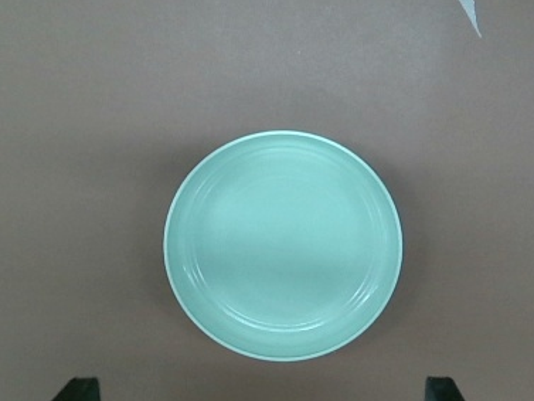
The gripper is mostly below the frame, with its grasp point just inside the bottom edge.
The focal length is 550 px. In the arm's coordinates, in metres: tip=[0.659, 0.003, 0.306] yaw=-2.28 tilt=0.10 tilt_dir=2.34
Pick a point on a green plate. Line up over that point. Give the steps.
Green plate: pixel (283, 243)
Going straight down, the gripper lands at: (290, 186)
Gap right in the image ≈ -0.007 m
Gap up in the image ≈ -0.049 m
Image right, in the arm's axes = (cos(yaw), sin(yaw)) = (cos(-2.28), sin(-2.28)) = (-0.651, -0.759)
Image up, in the arm's axes = (-sin(yaw), cos(yaw)) = (0.759, -0.651)
Move = gap right × image right + gap up × image up = -0.007 × (-0.651, -0.759) + (-0.049) × (0.759, -0.651) = (-0.033, 0.037) m
Target = tip + move = (0.659, 0.003) + (-0.033, 0.037) = (0.626, 0.040) m
Distance to move = √((-0.033)² + 0.037²) = 0.050 m
Lined up already (within 0.02 m)? 0.050 ≥ 0.02, so no
